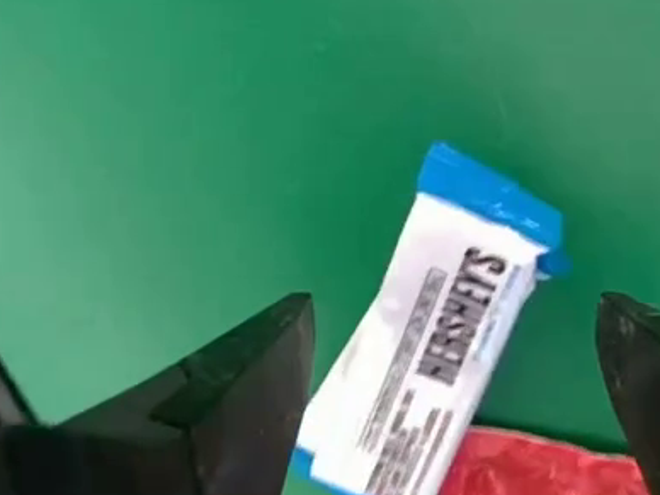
(1) Say which is nearer to the lens: the spot at pixel column 119, row 257 or the white-and-blue candy bar at column 436, row 339. Reply in plain English.
Solution: Of the two, the spot at pixel column 119, row 257 and the white-and-blue candy bar at column 436, row 339, the one nearest the camera is the white-and-blue candy bar at column 436, row 339.
(2) What's the depth to the red candy at column 563, row 492 (millimetres)? Roughly is fine. Reply in plain English.
Solution: The red candy at column 563, row 492 sits 134 mm from the camera.
(3) Could you check if the spot at pixel column 438, row 402 is closer to the camera than 70 mm? (yes/no)
Solution: No.
(4) Is the spot at pixel column 540, row 104 nearer the camera than the spot at pixel column 160, row 80, or is it the reverse? Reply in plain English.
Solution: For the spot at pixel column 540, row 104 versus the spot at pixel column 160, row 80, closer to the camera is the spot at pixel column 540, row 104.
(5) What is the depth value of the spot at pixel column 352, row 364 (millimetres)? Roughly is fine. Reply in plain English.
Solution: The spot at pixel column 352, row 364 is at a depth of 134 mm.
(6) Depth reading at the spot at pixel column 347, row 19 (millimetres)? Roughly is fine. Reply in plain English.
Solution: The depth of the spot at pixel column 347, row 19 is 137 mm.
(7) Tell me how far into the scene the spot at pixel column 368, row 449 sits, measured from the camera. Answer in millimetres. Roughly is fine. Reply in plain English.
Solution: Measured from the camera, the spot at pixel column 368, row 449 is 136 mm away.
